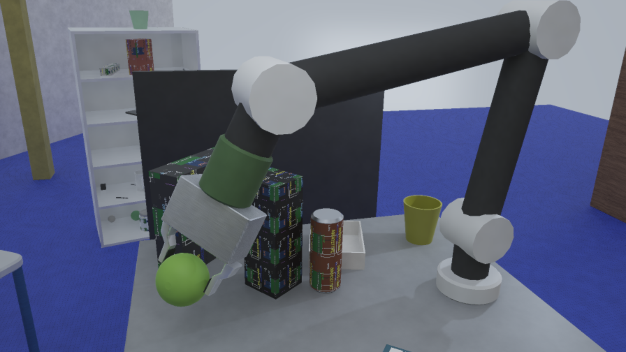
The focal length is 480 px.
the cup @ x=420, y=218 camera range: 37.1 inches
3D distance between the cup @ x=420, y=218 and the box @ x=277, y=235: 13.0 inches
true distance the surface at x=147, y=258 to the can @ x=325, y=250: 14.0 inches
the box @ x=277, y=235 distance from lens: 29.5 inches
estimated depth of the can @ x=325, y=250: 30.4 inches
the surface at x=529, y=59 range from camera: 27.0 inches
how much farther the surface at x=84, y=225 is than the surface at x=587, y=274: 15.7 inches
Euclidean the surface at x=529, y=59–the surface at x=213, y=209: 19.1 inches
